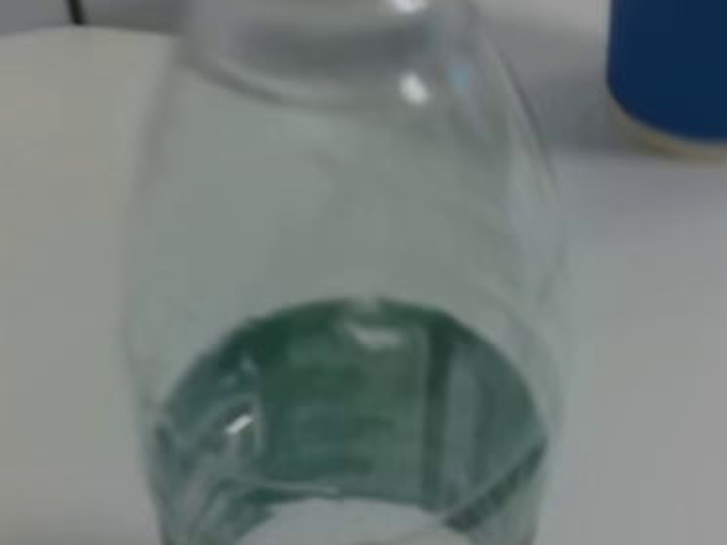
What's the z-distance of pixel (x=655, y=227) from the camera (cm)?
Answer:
32.4 cm
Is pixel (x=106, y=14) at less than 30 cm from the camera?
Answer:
no
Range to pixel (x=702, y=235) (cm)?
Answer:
32.1 cm
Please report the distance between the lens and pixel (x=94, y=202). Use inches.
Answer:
12.9 in
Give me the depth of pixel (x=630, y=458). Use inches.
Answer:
9.8 in
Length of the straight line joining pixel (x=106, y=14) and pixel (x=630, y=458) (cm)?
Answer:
27.0 cm
